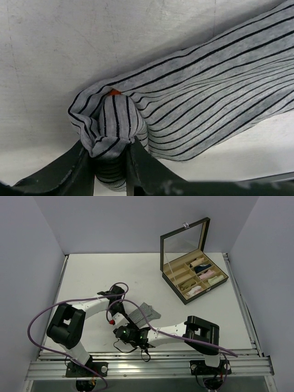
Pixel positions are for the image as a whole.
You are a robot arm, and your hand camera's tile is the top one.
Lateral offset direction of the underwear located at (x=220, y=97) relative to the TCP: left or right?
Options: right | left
right

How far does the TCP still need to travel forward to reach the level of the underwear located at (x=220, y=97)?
1.6 cm

